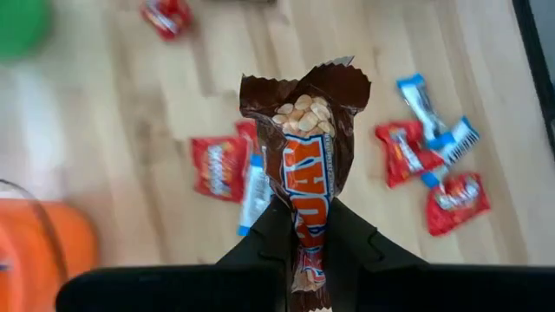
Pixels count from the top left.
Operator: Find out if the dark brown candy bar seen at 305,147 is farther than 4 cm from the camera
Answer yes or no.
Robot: yes
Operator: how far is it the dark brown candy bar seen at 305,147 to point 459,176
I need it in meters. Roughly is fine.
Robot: Straight line: 0.32 m.
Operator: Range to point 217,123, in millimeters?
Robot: Close to 343 mm.
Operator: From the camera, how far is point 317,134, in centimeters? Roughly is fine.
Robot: Roughly 8 cm.
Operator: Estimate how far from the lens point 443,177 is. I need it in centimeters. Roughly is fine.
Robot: Looks like 34 cm.
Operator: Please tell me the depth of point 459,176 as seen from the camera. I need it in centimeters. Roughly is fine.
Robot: 33 cm, roughly.
